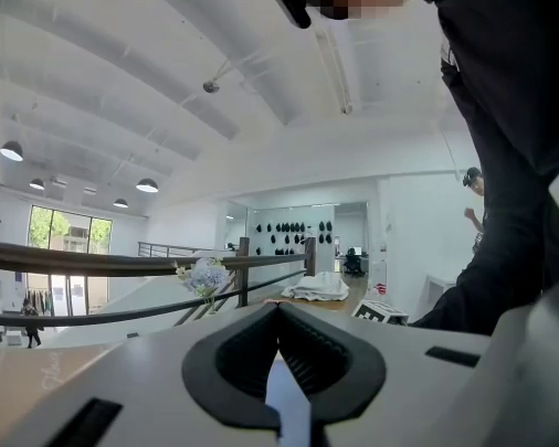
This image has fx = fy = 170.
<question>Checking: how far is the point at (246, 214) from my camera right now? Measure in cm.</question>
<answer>509.4 centimetres or so.</answer>
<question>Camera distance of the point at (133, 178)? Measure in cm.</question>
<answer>451.3 centimetres.</answer>
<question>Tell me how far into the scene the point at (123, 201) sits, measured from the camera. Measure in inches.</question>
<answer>It's about 172.6 inches away.</answer>
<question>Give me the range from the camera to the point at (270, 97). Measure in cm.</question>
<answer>Somewhere near 245.8 centimetres.</answer>
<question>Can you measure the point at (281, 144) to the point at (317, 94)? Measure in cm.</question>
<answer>Just about 113.2 centimetres.</answer>
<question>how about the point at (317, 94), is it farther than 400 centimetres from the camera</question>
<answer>nope</answer>
